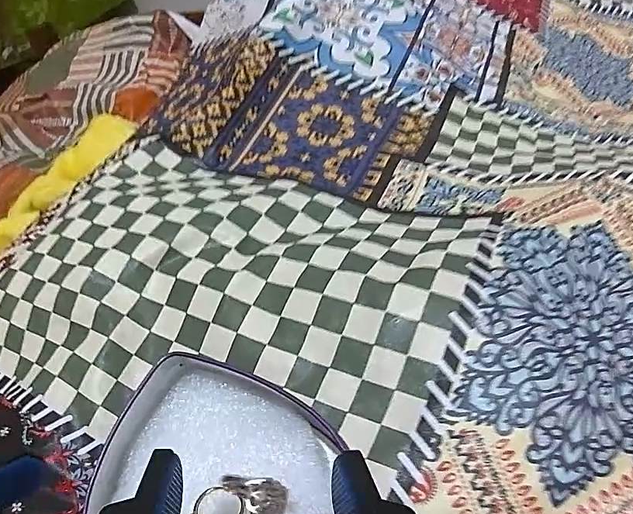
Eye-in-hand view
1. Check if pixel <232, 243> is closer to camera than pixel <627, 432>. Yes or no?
No.
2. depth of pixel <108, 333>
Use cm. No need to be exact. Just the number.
21
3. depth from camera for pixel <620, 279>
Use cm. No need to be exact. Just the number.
20
